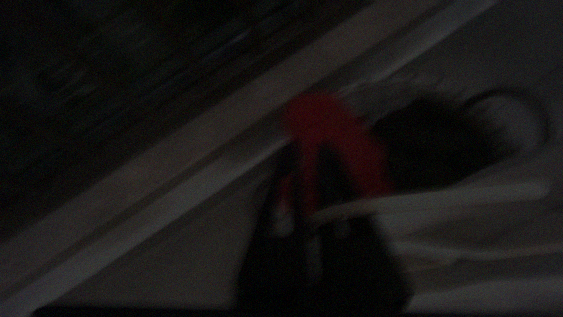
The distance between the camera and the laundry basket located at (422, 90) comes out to 49.8 cm.
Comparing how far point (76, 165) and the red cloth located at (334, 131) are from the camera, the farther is point (76, 165).
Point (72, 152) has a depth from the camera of 56.2 cm.
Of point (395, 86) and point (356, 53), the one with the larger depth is point (356, 53).
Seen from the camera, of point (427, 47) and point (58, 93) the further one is point (427, 47).
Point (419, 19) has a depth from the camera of 62.9 cm.
